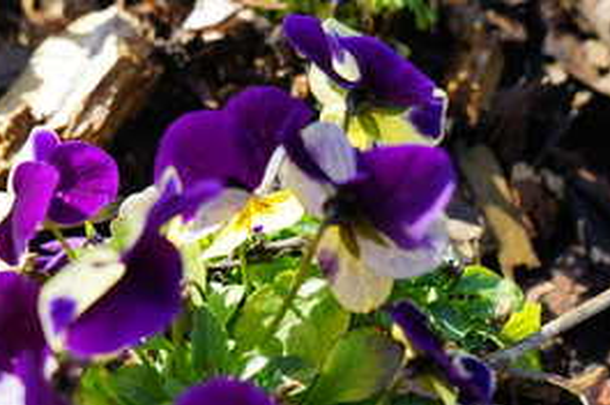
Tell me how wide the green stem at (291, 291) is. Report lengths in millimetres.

2 mm

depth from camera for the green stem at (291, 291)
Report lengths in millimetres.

288 mm

